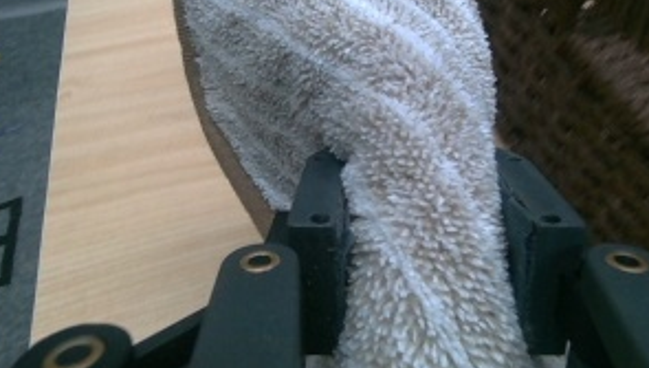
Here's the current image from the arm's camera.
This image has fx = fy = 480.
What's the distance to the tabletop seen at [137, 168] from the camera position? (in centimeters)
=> That's 24.7 centimeters.
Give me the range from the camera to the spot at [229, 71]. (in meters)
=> I'd estimate 0.106 meters.
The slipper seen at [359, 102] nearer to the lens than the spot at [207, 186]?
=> Yes
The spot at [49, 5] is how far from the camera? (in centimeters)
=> Its depth is about 139.9 centimeters.
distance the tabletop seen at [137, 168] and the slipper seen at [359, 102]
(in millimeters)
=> They're about 186 millimeters apart.
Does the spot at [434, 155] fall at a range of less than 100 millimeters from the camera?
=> Yes
